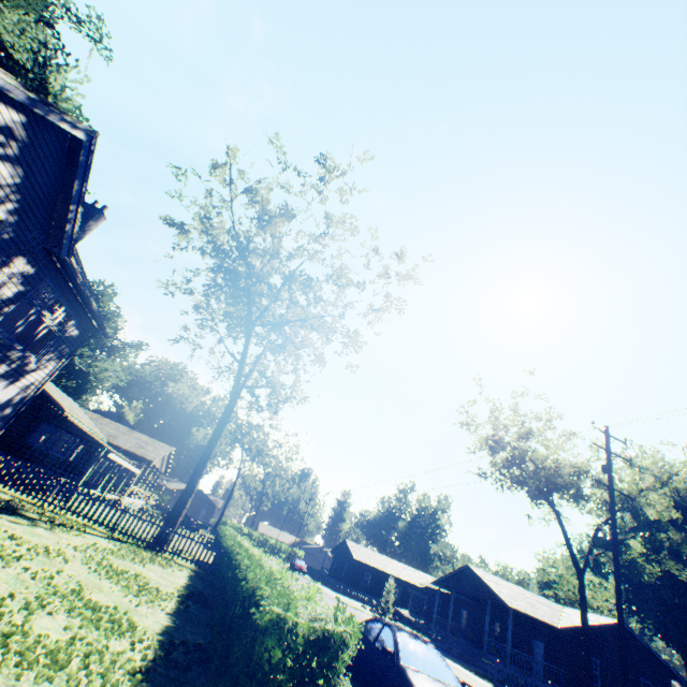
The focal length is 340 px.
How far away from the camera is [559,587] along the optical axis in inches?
2960

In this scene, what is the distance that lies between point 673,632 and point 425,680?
4587 cm

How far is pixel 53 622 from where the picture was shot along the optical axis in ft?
18.7

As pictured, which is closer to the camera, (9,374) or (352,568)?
(9,374)

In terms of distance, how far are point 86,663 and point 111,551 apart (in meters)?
10.0

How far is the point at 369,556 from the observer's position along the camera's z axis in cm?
5247

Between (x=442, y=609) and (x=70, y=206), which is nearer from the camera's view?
(x=70, y=206)

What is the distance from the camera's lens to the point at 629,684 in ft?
86.5

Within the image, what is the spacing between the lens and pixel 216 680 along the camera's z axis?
4902 mm

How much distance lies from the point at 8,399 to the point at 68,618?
889cm

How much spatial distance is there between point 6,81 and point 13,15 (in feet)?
110

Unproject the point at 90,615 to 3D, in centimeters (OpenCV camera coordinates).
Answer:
(-476, 513, 647)

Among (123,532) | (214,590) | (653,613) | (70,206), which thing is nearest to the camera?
(70,206)

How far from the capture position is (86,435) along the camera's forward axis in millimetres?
22016

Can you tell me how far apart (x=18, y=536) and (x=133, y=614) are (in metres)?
4.76

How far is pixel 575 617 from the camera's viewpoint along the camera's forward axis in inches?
1123

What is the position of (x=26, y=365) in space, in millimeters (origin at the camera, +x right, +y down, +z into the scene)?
(-10656, 739, 11539)

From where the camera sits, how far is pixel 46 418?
71.4 ft

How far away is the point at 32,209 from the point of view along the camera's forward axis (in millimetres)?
9109

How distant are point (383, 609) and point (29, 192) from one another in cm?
4209

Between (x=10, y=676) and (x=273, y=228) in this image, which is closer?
(x=10, y=676)

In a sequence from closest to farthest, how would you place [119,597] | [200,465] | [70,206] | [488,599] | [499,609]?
[119,597] → [70,206] → [200,465] → [488,599] → [499,609]

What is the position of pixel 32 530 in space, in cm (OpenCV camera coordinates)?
(-990, 597, 1095)
